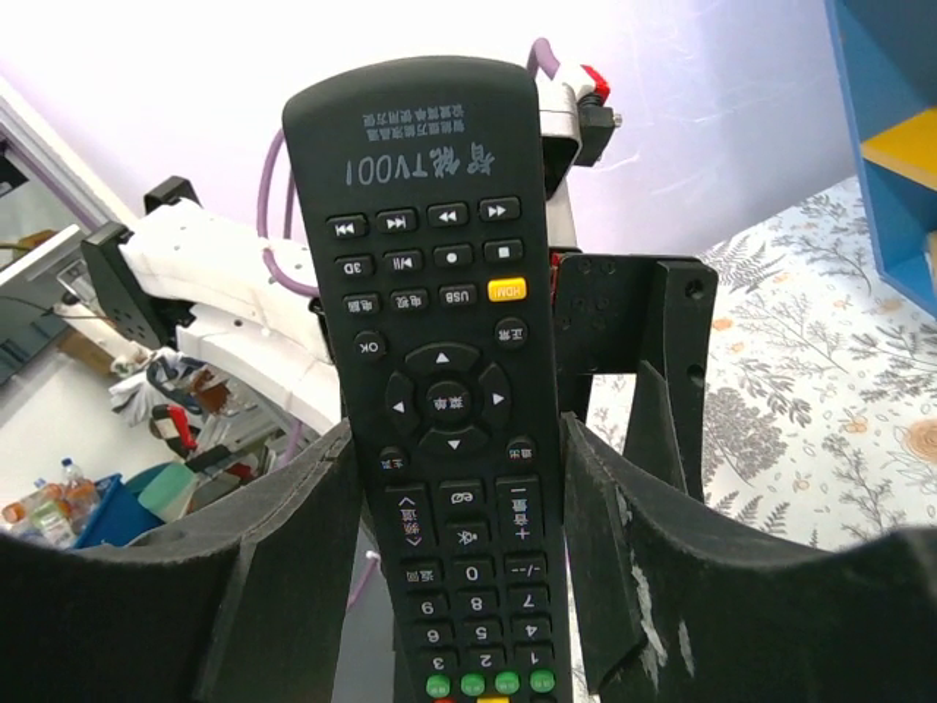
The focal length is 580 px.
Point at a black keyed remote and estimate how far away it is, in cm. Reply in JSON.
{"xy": [417, 154], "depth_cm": 10.7}
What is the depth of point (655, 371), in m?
0.218
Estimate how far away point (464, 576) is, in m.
0.141
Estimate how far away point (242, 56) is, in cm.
61.3
